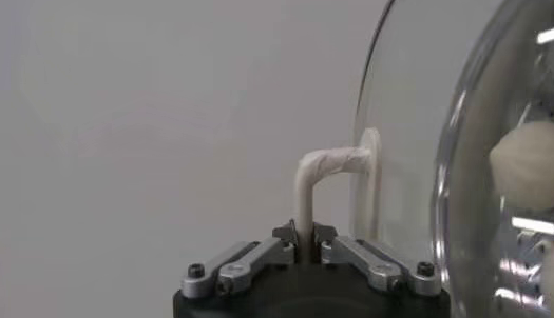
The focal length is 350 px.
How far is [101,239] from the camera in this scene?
0.542 meters

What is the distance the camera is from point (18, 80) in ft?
1.756

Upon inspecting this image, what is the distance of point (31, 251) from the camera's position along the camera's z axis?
53.7 cm

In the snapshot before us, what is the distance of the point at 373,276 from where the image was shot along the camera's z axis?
6.08 inches

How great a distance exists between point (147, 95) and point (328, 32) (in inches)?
12.04

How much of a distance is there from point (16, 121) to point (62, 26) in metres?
0.163

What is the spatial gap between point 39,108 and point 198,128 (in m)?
0.247

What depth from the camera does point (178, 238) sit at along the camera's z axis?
548 mm

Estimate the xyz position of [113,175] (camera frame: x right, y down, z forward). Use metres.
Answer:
(-0.255, 0.025, 0.543)

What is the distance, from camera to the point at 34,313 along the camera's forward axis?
537mm

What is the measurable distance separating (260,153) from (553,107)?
14.62 inches

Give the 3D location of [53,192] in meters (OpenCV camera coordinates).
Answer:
(-0.346, 0.051, 0.539)

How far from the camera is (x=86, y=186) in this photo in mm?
541

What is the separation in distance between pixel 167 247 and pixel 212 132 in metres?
0.195

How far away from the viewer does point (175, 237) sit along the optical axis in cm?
54.8

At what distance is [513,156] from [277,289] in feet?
0.749

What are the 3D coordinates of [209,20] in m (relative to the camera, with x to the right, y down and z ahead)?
(-0.108, -0.222, 0.554)

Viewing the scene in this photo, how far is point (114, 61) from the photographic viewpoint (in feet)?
1.786
